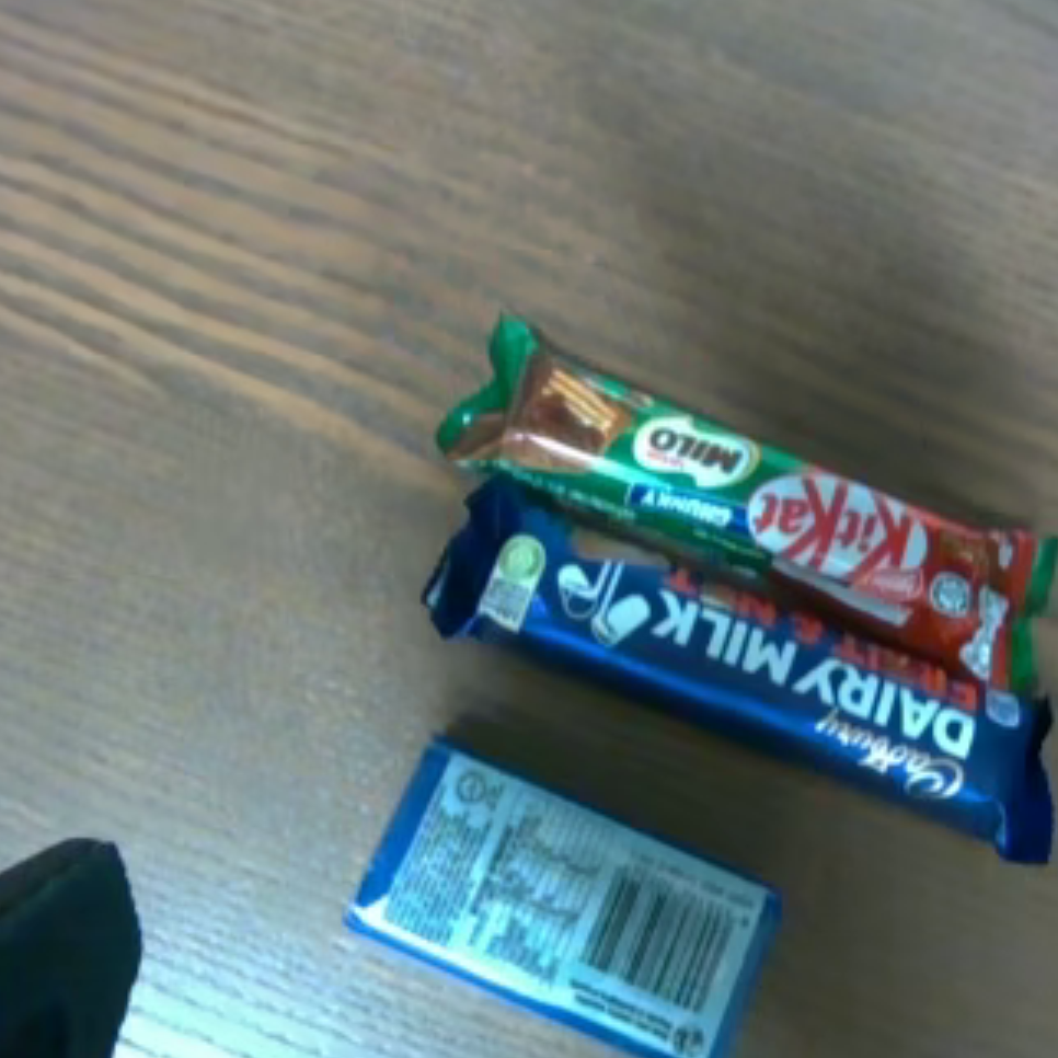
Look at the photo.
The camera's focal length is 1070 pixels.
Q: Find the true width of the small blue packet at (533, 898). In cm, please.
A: 3.7
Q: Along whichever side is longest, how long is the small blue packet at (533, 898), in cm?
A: 7.5
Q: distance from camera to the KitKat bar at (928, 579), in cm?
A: 23.2
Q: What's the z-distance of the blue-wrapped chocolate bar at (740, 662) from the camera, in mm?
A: 225
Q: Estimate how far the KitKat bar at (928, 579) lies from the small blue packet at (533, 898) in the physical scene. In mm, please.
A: 106
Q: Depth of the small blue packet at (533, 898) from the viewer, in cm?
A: 20.2
